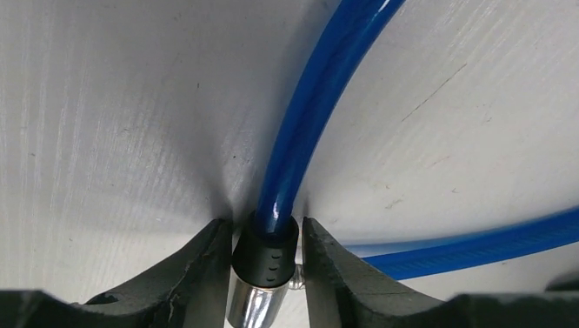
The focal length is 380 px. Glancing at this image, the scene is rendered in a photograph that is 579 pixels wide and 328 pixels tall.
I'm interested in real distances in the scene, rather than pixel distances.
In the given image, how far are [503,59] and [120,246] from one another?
0.493ft

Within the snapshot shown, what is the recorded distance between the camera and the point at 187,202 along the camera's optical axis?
0.441 ft

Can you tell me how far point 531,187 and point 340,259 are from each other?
0.323 feet

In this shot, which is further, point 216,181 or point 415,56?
point 216,181

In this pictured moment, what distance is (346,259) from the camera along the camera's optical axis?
0.095m

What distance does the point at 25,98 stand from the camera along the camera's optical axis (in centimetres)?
10.0

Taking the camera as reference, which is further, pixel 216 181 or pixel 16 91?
pixel 216 181

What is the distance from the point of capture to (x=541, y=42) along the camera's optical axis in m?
0.103

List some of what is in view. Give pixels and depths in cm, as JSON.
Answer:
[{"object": "shiny metal pin", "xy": [252, 311], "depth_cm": 14.9}]

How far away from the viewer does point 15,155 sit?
0.371 feet

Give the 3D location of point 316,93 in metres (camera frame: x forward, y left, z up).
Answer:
(0.102, -0.008, 0.019)

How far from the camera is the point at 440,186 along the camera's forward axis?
0.141 m

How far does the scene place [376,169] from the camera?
0.130 meters

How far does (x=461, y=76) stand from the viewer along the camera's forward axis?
0.354ft

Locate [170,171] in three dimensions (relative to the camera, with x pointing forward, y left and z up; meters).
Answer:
(0.124, 0.039, -0.002)

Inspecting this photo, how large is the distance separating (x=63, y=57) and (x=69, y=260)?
0.322 feet

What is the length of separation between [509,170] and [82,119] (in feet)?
0.482

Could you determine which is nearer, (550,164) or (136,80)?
(136,80)
